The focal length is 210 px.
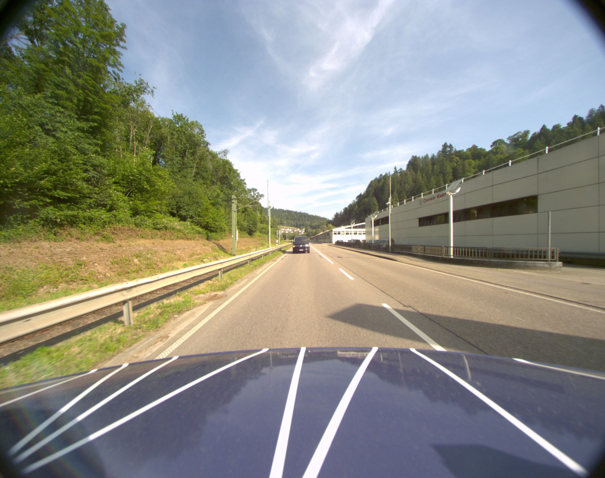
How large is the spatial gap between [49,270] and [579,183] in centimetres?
2822

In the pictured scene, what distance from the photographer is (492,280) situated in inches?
296

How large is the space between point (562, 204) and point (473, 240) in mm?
6849

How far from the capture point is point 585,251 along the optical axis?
12.1 metres

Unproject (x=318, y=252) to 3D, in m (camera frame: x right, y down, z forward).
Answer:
(1.76, 1.32, 24.55)

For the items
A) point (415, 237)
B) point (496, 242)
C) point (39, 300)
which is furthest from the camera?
point (415, 237)

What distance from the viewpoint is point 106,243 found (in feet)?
48.0

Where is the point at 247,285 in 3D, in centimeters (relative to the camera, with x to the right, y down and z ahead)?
(-211, 167, 798)

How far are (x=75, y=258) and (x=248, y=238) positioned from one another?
3834 centimetres

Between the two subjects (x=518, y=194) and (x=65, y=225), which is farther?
(x=518, y=194)

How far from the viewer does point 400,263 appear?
12.8 metres

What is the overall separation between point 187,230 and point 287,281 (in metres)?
21.3

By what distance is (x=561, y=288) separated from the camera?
20.8 feet

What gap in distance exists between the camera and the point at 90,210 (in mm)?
16601

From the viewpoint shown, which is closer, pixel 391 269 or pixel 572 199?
pixel 391 269

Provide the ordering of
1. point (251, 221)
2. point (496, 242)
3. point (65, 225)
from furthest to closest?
1. point (251, 221)
2. point (496, 242)
3. point (65, 225)

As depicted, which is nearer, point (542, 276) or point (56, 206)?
point (542, 276)

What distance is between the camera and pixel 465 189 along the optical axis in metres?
20.7

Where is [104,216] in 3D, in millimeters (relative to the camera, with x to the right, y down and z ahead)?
(-14626, -1839, 15619)

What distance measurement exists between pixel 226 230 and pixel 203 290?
33.0m

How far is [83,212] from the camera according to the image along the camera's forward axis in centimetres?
1515

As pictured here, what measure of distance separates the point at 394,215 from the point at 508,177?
2037cm

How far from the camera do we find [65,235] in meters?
12.6
